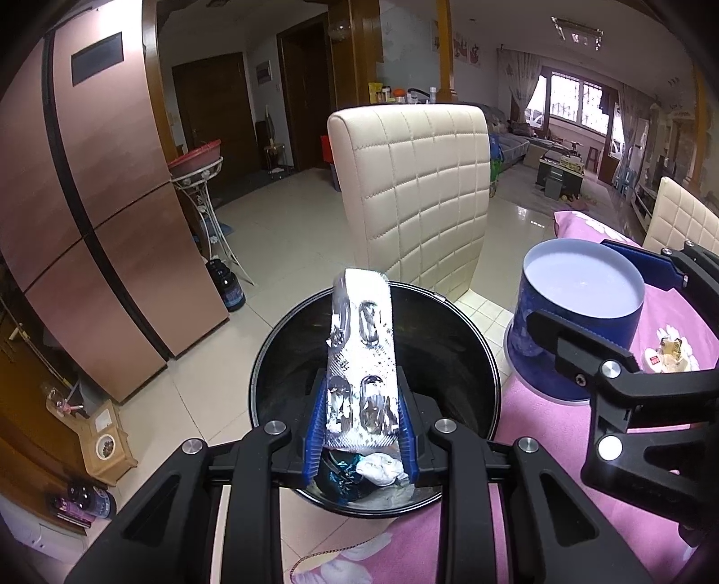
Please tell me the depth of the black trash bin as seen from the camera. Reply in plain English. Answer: It's 290 millimetres away.
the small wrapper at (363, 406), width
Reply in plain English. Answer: I'd estimate 25 millimetres.
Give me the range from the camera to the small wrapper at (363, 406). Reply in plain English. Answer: It's roughly 92 millimetres from the lens.
